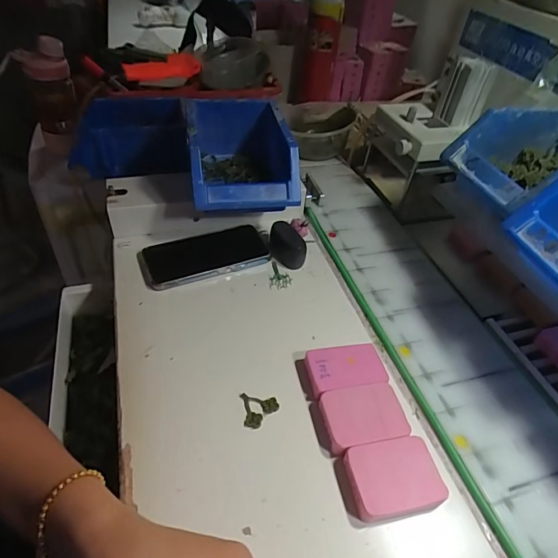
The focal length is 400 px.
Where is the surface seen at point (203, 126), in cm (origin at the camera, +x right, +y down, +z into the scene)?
(-10.7, -21.4, 56.3)

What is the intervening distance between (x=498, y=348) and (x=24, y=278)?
4.991ft

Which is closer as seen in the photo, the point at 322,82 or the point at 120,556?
the point at 120,556

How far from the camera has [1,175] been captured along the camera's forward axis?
1379mm

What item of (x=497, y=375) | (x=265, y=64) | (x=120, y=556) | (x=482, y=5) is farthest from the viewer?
(x=265, y=64)

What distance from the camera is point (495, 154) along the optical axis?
1.454 ft

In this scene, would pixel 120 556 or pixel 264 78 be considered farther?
pixel 264 78

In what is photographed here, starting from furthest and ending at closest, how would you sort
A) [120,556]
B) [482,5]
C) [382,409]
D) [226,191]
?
[482,5] > [226,191] > [382,409] > [120,556]

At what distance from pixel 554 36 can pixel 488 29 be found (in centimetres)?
11.1

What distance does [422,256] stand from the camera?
517mm

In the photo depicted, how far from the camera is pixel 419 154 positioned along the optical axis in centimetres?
51.4

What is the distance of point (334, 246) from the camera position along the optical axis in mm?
518

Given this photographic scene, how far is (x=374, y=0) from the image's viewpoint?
79.5cm

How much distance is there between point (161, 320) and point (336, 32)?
2.009 ft

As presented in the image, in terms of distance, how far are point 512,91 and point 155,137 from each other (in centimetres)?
48.9

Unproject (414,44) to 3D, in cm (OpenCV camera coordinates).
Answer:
(35.1, -60.7, 103.7)

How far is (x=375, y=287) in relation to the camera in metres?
0.47

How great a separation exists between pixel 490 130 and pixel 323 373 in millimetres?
304

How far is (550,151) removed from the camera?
0.46 metres

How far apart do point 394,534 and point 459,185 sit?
0.54 meters

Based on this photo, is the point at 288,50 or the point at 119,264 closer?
the point at 119,264

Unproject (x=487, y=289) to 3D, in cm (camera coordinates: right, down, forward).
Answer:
(25.2, 1.3, 48.5)

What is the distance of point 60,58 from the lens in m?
0.72
